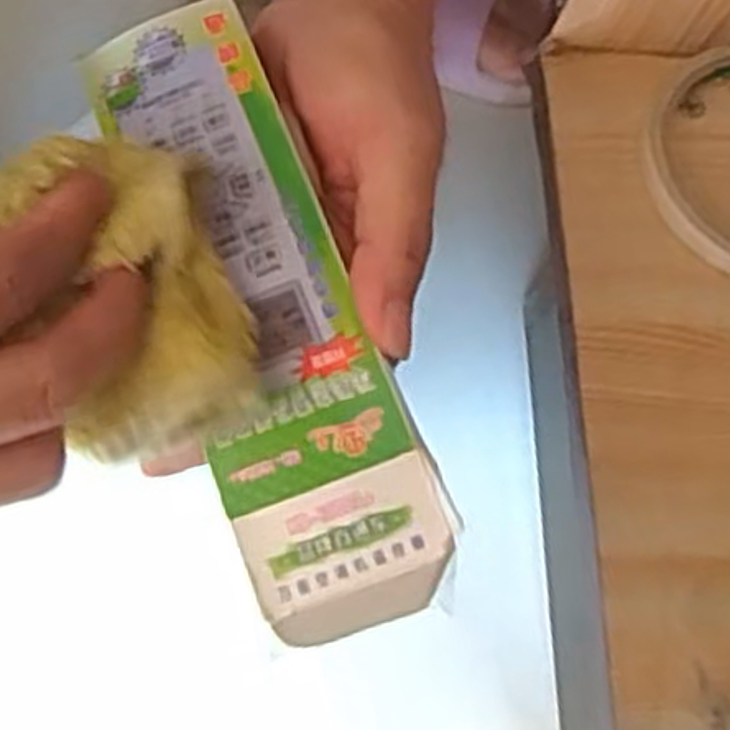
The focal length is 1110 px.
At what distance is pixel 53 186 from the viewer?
0.817ft

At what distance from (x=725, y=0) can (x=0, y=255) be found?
0.265 m

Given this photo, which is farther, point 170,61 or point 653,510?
point 653,510

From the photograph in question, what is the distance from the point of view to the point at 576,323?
360 millimetres

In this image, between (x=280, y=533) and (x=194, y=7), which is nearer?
(x=280, y=533)

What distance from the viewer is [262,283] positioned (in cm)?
27.8

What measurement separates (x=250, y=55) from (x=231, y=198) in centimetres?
4.2

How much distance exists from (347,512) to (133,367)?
0.196 ft

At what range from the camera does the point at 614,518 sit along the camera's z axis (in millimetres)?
341

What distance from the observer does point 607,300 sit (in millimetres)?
364

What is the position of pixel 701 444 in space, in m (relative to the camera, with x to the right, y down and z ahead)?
(0.098, 0.022, 0.352)

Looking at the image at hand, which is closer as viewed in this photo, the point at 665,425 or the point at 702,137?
the point at 665,425

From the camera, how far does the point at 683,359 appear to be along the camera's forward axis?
0.360 meters

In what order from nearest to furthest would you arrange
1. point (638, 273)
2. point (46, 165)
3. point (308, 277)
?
point (46, 165) → point (308, 277) → point (638, 273)

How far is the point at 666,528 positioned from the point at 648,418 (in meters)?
0.032

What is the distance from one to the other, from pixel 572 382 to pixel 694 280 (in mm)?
55

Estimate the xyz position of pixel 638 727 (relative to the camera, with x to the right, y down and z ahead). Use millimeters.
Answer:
(71, 95, 325)

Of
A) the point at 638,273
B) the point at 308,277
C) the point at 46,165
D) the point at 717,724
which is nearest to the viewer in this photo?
the point at 46,165

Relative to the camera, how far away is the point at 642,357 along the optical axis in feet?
1.175

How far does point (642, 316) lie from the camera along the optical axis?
14.32 inches

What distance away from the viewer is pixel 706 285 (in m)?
0.373

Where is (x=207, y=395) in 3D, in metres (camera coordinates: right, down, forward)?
(-0.036, 0.007, 0.252)

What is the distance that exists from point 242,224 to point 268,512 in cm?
7.3
